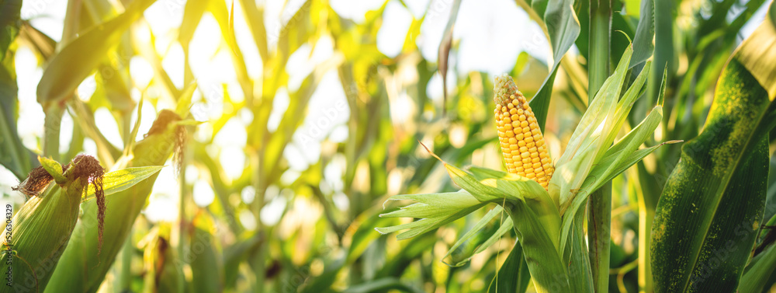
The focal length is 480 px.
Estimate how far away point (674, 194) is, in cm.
48.7
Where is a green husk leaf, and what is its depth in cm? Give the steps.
Position in the image: (122, 179)
Edge pixels: (84, 197), (162, 165)
Size in pixels = √((162 − 84)² + (197 − 165)²) = 84 px
True size ≈ 8.3 cm
Distance from the camera = focal length × true size / size in pixels = 480 × 8.3 / 84 = 47.4 cm
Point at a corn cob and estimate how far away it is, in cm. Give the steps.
Position in the image: (520, 134)
Edge pixels: (498, 76), (545, 188)
Size in pixels = √((545 − 498)² + (188 − 76)²) = 121 px
True size ≈ 11.3 cm
Distance from the camera = focal length × true size / size in pixels = 480 × 11.3 / 121 = 44.8 cm
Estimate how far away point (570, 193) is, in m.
0.40
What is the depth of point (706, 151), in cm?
47.0
